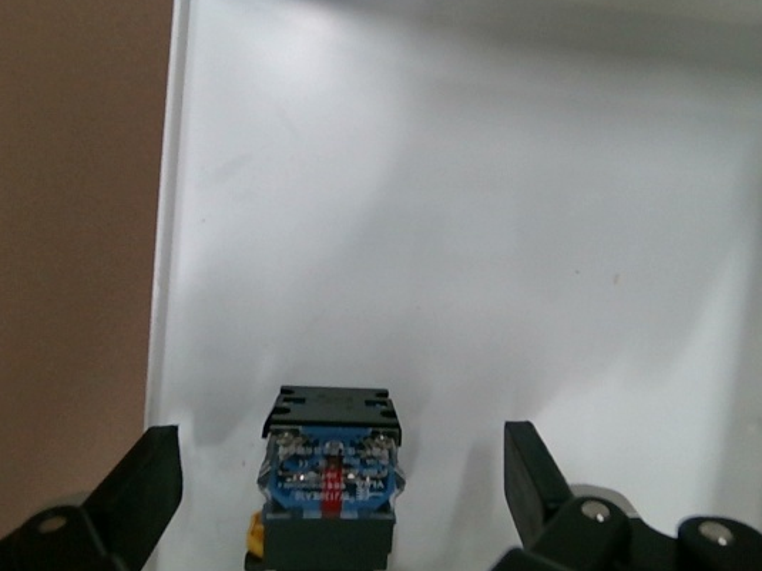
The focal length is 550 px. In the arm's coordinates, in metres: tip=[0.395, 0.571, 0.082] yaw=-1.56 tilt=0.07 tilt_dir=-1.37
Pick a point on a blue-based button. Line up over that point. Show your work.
Blue-based button: at (331, 480)
Going straight down, the gripper lands at: (343, 434)
Offset right in the image ≈ -0.003 m
Offset up in the image ≈ 0.002 m
Image right, in the arm's axes = (cos(yaw), sin(yaw)) = (cos(-1.56), sin(-1.56)) = (0.011, -1.000)
Image up, in the arm's axes = (-sin(yaw), cos(yaw)) = (1.000, 0.011)
Move = offset right × image right + offset up × image up = -0.003 × (0.011, -1.000) + 0.002 × (1.000, 0.011) = (0.002, 0.003) m
Goal = tip + move = (0.395, 0.571) + (0.002, 0.003) = (0.397, 0.574) m
Length of the move = √(0.002² + 0.003²) = 0.004 m
Lined up already (within 0.02 m)? 0.004 < 0.02, so yes
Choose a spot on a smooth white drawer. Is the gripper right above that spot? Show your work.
Smooth white drawer: at (490, 248)
Going straight down, the gripper lands at: (343, 434)
Offset right in the image ≈ 0.045 m
Offset up in the image ≈ 0.056 m
Image right, in the arm's axes = (cos(yaw), sin(yaw)) = (cos(-1.56), sin(-1.56)) = (0.011, -1.000)
Image up, in the arm's axes = (-sin(yaw), cos(yaw)) = (1.000, 0.011)
Move = offset right × image right + offset up × image up = 0.045 × (0.011, -1.000) + 0.056 × (1.000, 0.011) = (0.056, -0.044) m
Goal = tip + move = (0.395, 0.571) + (0.056, -0.044) = (0.451, 0.527) m
Length of the move = √(0.056² + (-0.044)²) = 0.071 m
Lined up (within 0.02 m)? 0.071 ≥ 0.02, so no
